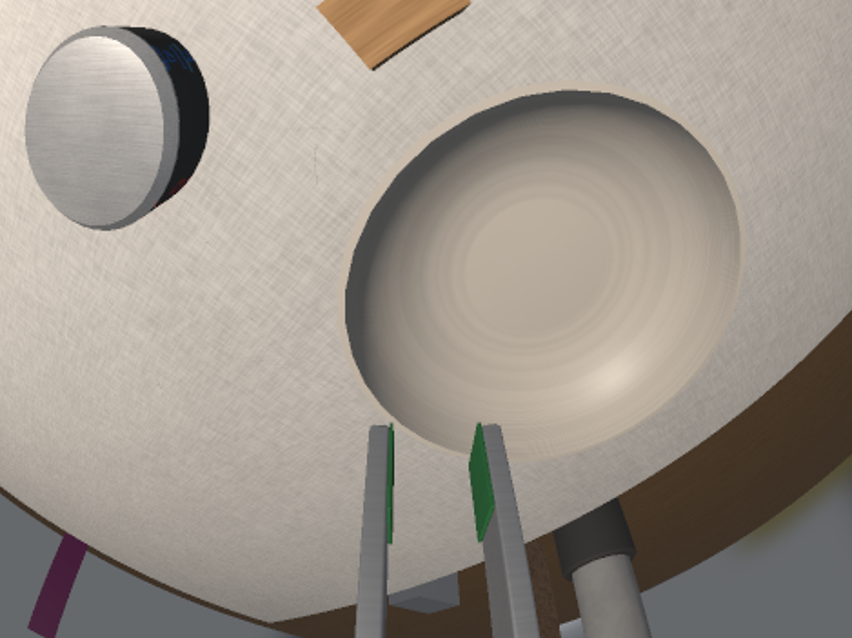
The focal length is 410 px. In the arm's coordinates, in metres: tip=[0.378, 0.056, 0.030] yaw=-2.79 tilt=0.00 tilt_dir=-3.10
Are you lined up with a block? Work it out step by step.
Block: pixel (387, 24)
Where the gripper would land: (423, 308)
Gap right in the image: about -0.015 m
Gap up in the image: about 0.118 m
Image right, in the arm's axes = (cos(yaw), sin(yaw)) = (cos(-2.79), sin(-2.79)) = (-0.939, -0.344)
Image up, in the arm's axes = (-sin(yaw), cos(yaw)) = (0.344, -0.939)
Move = gap right * image right + gap up * image up = -0.015 * (-0.939, -0.344) + 0.118 * (0.344, -0.939) = (0.055, -0.106) m
Goal = tip + move = (0.378, 0.056) + (0.055, -0.106) = (0.433, -0.050) m
Length of the move = sqrt(0.055^2 + (-0.106)^2) = 0.119 m
Lined up (within 0.02 m)? 0.119 >= 0.02, so no
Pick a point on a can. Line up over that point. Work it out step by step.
Can: pixel (115, 124)
Where the gripper would land: (423, 308)
Gap right in the image: about -0.114 m
Gap up in the image: about 0.096 m
Image right, in the arm's axes = (cos(yaw), sin(yaw)) = (cos(-2.79), sin(-2.79)) = (-0.939, -0.344)
Image up, in the arm's axes = (-sin(yaw), cos(yaw)) = (0.344, -0.939)
Move = gap right * image right + gap up * image up = -0.114 * (-0.939, -0.344) + 0.096 * (0.344, -0.939) = (0.140, -0.051) m
Goal = tip + move = (0.378, 0.056) + (0.140, -0.051) = (0.518, 0.005) m
Length of the move = sqrt(0.140^2 + (-0.051)^2) = 0.149 m
Lined up before the move (within 0.02 m)? 0.149 >= 0.02, so no
